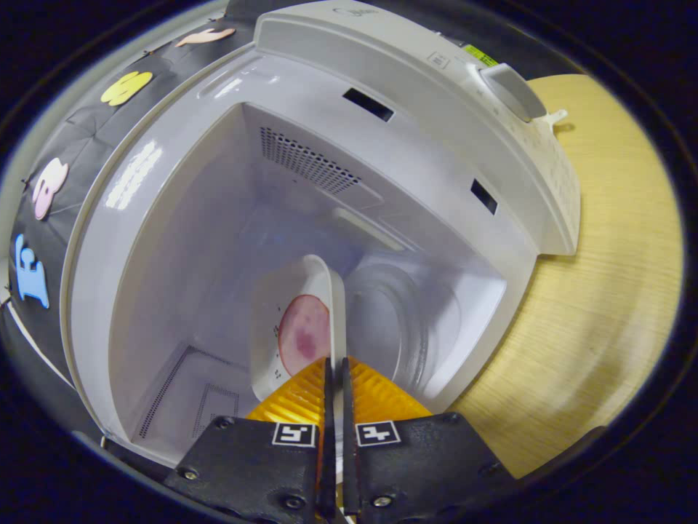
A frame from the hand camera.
The 3D distance between the white plate at pixel x=268, y=320 and pixel x=347, y=404 comes to 15 cm.
In camera coordinates, the white plate at pixel x=268, y=320 has a depth of 21 cm.
Pixel x=294, y=311 has a depth from the camera of 19 cm.
Pixel x=275, y=340 appears at a camera distance of 21 cm.
From where the picture was taken, pixel x=380, y=384 is about 10 cm away.
